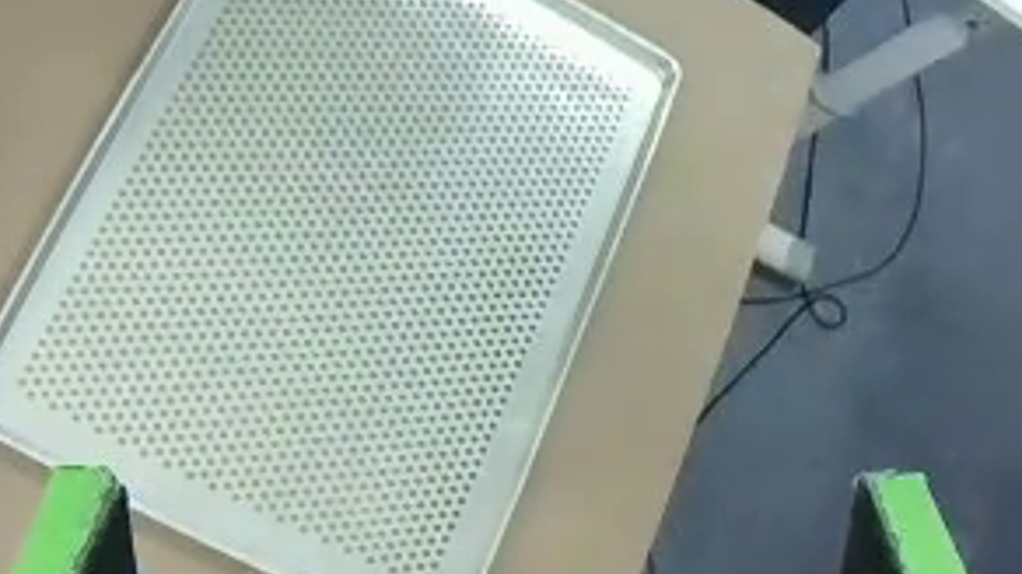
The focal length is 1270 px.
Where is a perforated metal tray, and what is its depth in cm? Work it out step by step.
Pixel: (302, 299)
Endpoints: (109, 122), (570, 358)
Span in pixels = sqrt((570 - 109)**2 + (358 - 122)**2) = 518 px
Actual span ~ 30.6 cm
Distance = focal length * actual span / span in pixels = 1270 * 30.6 / 518 = 75.0 cm
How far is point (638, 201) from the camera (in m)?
0.807
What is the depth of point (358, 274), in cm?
73.3
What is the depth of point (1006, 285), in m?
2.008
